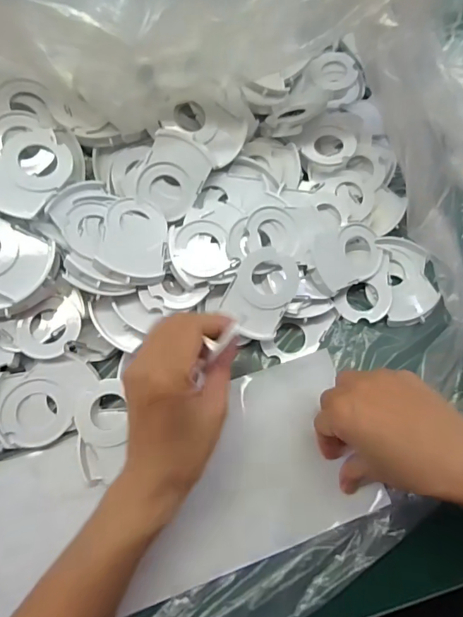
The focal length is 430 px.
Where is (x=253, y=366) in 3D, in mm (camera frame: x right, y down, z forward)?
(21, 51, 387)

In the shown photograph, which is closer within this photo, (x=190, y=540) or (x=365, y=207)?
(x=190, y=540)

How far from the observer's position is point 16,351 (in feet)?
1.20

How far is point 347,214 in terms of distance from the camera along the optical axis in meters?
0.42

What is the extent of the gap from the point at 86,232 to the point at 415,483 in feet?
1.01

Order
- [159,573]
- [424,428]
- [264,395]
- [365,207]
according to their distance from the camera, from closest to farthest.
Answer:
[424,428] → [159,573] → [264,395] → [365,207]

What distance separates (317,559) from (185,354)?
7.70 inches

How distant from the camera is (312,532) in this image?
1.112 feet

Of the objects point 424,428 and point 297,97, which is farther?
point 297,97

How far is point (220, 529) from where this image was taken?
1.149ft

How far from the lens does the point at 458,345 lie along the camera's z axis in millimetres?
358

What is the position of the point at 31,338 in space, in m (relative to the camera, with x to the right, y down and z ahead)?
(-0.166, 0.024, 0.372)

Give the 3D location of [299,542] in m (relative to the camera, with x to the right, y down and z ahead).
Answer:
(0.053, 0.180, 0.336)

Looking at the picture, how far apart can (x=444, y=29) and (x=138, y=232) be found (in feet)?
1.03

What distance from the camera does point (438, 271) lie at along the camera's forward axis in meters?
0.40

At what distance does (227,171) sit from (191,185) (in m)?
0.04

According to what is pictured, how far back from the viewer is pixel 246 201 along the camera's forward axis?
40.3cm

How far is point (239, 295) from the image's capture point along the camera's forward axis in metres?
0.38

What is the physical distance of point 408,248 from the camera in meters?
0.41

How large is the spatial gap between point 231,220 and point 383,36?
19.0 centimetres

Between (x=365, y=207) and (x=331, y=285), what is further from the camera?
(x=365, y=207)

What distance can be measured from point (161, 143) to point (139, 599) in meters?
0.36

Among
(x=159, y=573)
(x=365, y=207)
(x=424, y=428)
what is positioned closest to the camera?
(x=424, y=428)
